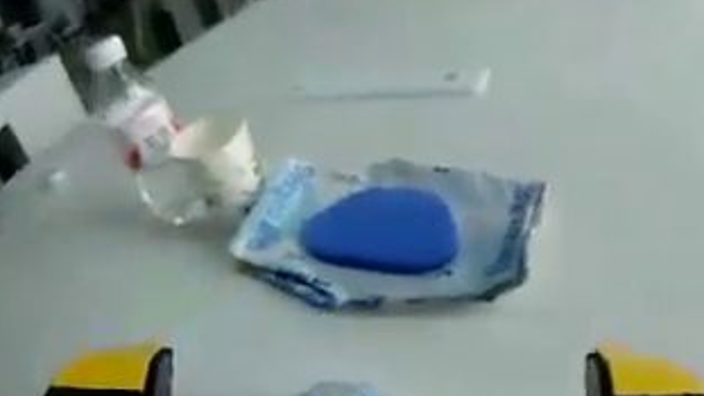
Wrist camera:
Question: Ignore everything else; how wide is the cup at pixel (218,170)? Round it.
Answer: roughly 0.05m

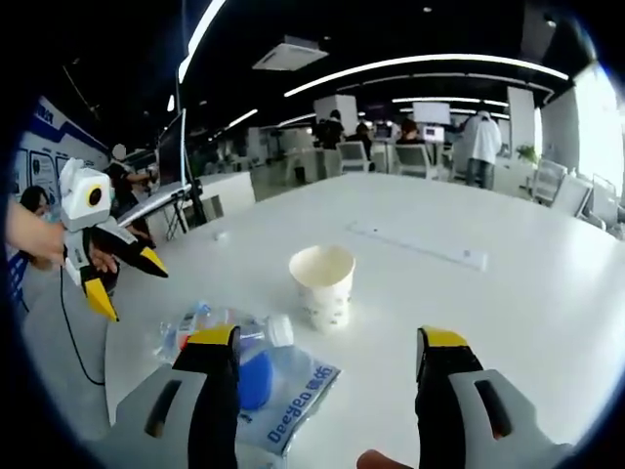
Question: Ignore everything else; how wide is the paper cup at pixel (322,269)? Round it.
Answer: roughly 0.05m

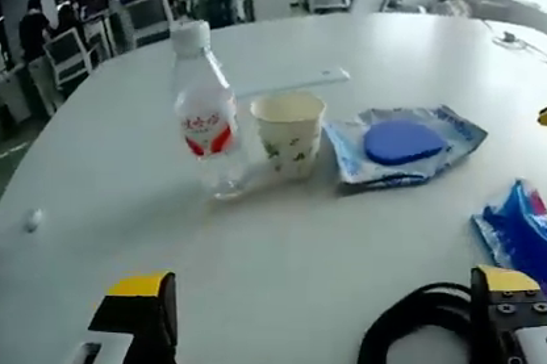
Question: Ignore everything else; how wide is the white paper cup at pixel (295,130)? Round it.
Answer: roughly 0.06m

